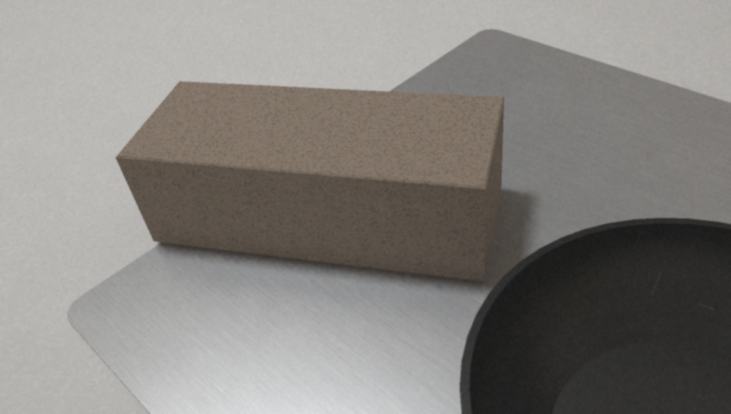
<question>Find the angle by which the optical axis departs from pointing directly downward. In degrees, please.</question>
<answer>approximately 48 deg</answer>
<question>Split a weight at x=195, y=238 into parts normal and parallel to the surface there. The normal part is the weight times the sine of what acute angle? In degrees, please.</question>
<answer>approximately 0 deg</answer>
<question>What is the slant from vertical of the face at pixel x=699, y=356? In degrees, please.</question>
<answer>approximately 90 deg</answer>
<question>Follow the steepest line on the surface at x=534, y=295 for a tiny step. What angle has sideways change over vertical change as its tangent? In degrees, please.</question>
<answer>approximately 30 deg</answer>
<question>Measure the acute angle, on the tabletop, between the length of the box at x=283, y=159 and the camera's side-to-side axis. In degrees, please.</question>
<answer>approximately 15 deg</answer>
